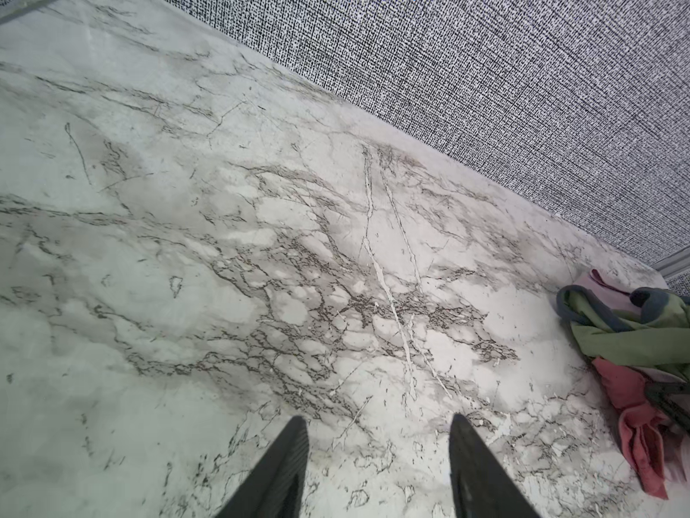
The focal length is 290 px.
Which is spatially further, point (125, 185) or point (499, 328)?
point (499, 328)

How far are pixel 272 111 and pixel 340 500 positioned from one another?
36.7 cm

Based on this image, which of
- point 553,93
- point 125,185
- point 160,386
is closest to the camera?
point 160,386

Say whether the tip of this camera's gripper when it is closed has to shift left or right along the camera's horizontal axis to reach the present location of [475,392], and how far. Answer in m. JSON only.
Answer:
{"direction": "right", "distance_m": 0.115}

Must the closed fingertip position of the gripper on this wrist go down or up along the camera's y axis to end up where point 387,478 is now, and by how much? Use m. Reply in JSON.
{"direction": "down", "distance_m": 0.093}

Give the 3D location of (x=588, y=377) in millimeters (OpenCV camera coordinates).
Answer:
(309, 141, 331)

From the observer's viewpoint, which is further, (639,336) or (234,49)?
(234,49)

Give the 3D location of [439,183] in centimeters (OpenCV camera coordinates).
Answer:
(14.5, -10.6, 42.6)

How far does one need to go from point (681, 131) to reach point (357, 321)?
64.0 cm

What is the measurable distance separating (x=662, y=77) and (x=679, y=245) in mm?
440

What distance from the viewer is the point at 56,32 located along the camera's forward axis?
301mm

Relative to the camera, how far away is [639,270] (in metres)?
0.568

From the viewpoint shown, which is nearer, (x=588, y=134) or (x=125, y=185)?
(x=125, y=185)

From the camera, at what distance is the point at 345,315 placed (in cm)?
25.5

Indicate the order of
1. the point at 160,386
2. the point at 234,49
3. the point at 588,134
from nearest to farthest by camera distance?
the point at 160,386 → the point at 234,49 → the point at 588,134

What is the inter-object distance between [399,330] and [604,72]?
486 mm

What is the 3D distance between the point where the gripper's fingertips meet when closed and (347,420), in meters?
0.133

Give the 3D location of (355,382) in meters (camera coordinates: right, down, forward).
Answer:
(0.009, 0.092, 0.228)

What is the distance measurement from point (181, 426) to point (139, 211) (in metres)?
0.151

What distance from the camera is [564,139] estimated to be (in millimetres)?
476

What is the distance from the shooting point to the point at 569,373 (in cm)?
32.2

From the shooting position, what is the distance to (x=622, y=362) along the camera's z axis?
306mm

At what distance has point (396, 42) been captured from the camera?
16.42 inches

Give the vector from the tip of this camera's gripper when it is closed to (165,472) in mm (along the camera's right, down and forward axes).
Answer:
(-107, 56, 75)

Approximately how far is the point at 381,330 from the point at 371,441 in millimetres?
83

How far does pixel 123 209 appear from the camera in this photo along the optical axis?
0.236m

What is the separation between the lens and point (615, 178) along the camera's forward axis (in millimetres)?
511
